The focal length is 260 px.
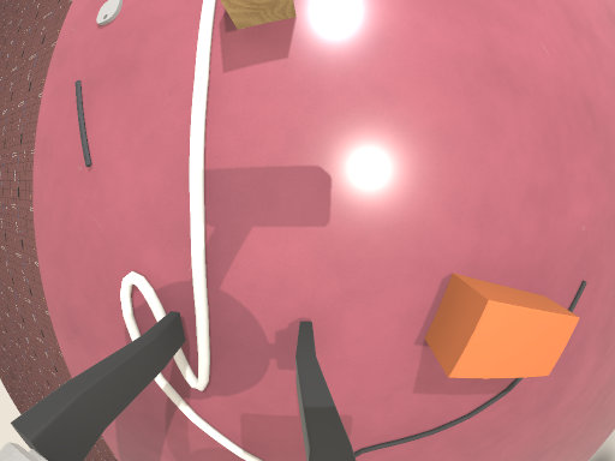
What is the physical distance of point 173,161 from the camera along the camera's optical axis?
0.11m

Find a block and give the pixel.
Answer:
[497, 330]

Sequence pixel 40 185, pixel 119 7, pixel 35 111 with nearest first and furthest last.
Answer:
pixel 119 7 → pixel 40 185 → pixel 35 111

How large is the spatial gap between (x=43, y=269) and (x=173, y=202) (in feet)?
0.49

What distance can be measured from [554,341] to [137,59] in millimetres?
270

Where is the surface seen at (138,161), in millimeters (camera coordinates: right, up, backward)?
(-87, 36, -114)

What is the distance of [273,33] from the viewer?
0.328 feet

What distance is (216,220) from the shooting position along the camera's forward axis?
0.12m

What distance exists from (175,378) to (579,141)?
0.996ft

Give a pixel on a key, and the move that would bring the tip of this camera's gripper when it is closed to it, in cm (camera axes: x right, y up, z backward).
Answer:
(108, 11), offset (-9.4, 19.4, 2.9)

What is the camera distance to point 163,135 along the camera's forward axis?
0.365ft

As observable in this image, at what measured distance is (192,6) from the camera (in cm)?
9.7

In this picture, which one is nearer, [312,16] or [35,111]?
[312,16]

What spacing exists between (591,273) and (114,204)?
0.32 meters

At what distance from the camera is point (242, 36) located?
0.331ft

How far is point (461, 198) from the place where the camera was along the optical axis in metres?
0.11

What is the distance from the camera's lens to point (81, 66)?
0.10 metres

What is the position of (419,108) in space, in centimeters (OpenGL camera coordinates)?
(5.1, 5.5, -10.4)
